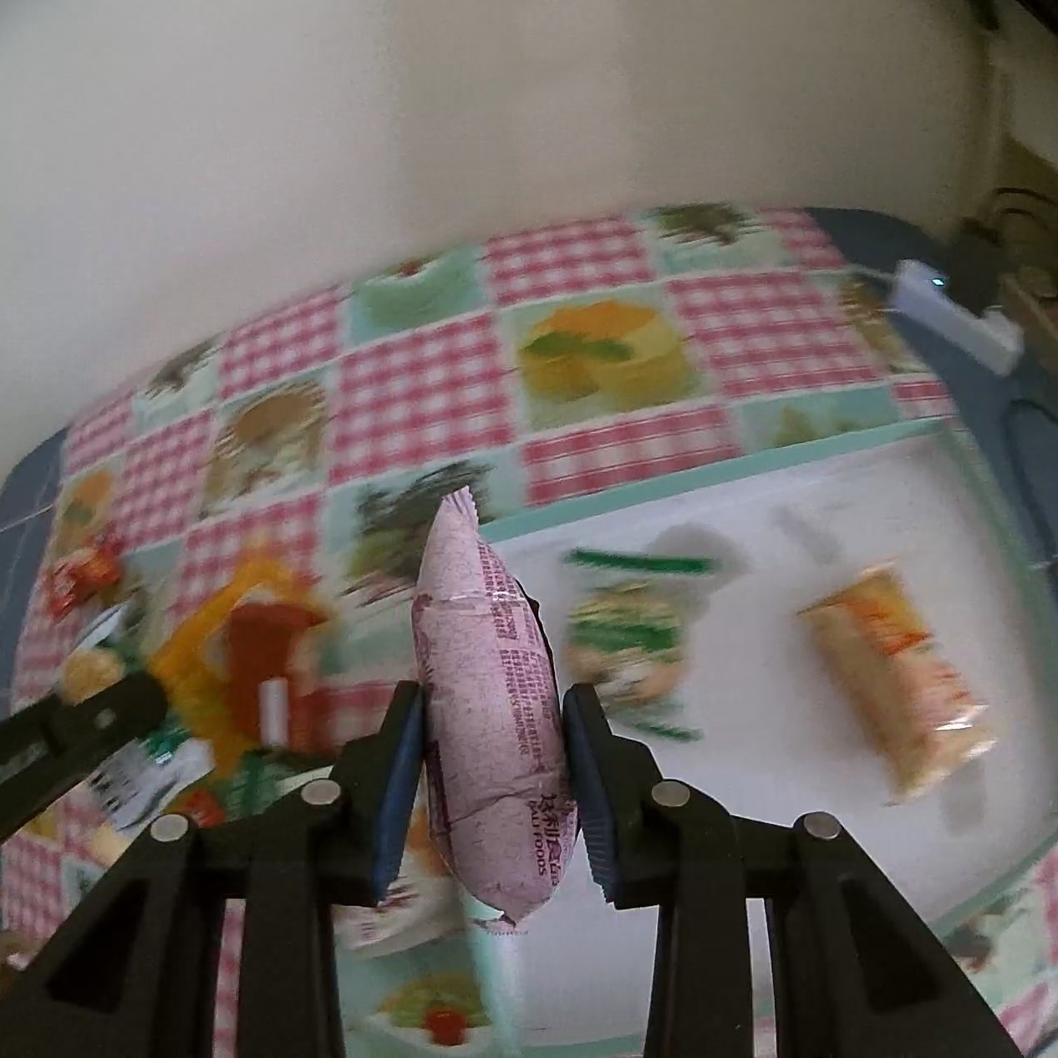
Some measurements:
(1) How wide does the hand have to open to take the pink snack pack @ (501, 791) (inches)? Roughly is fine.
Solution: 1 inch
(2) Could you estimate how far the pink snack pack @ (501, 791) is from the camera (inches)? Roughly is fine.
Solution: 4 inches
